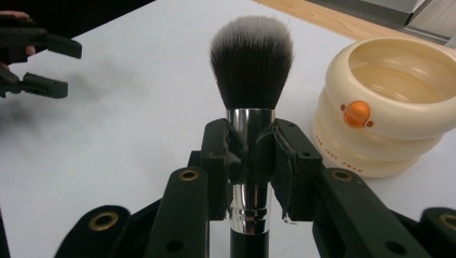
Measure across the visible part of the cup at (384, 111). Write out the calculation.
True span ≈ 12.4 cm
Edge pixels: (384, 38), (384, 175)
Span in pixels = 175 − 38 = 137 px
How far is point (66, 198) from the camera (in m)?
0.254
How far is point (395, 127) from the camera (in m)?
0.164
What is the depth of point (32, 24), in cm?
29.9
